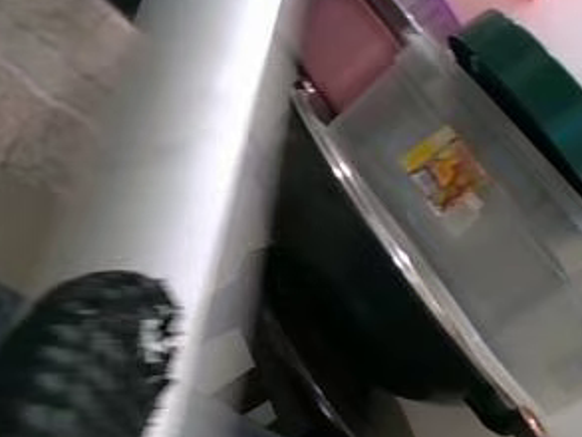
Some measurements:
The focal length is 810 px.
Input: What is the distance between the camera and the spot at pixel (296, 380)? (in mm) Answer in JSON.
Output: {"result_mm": 642}
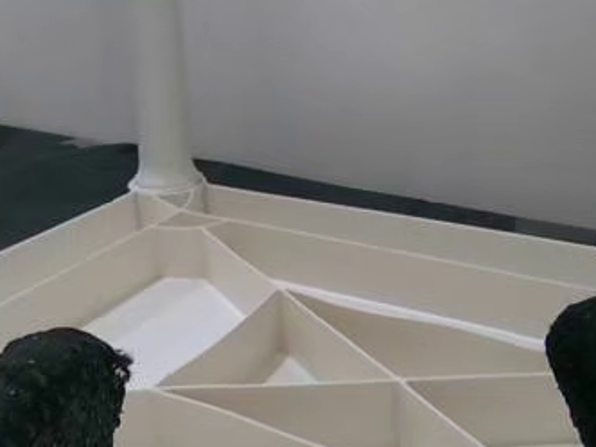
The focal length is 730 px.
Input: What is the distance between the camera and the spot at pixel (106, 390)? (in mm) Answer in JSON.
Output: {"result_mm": 94}
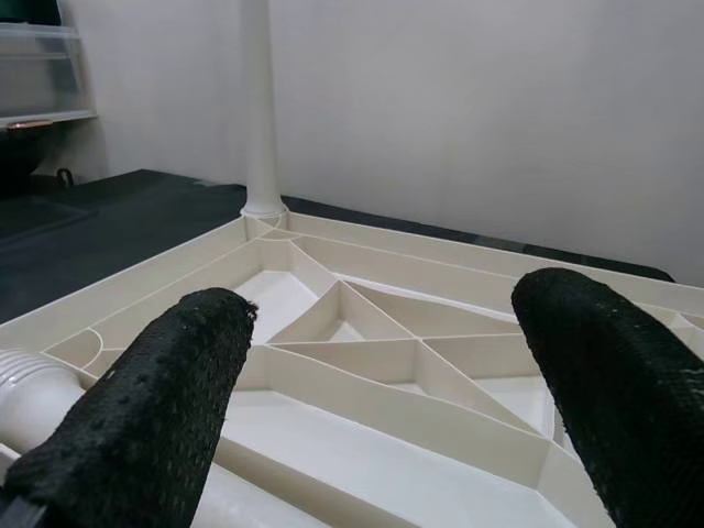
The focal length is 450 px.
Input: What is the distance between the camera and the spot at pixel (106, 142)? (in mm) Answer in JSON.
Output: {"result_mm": 828}
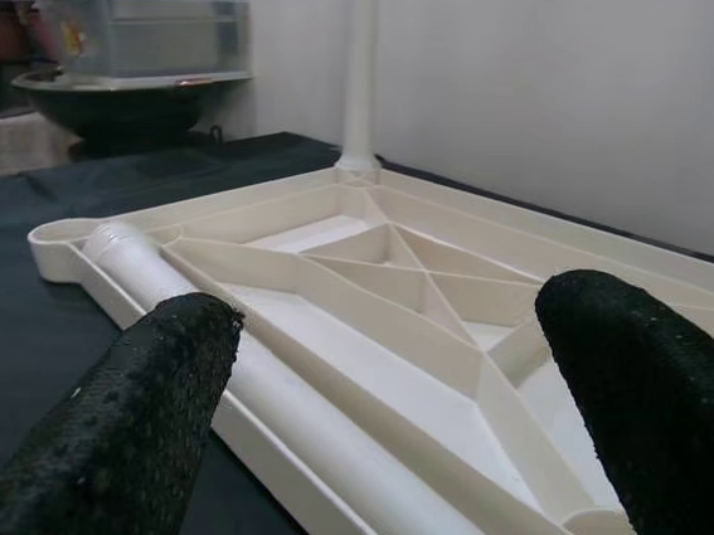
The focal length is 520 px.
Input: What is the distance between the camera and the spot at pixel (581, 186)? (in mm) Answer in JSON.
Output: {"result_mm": 589}
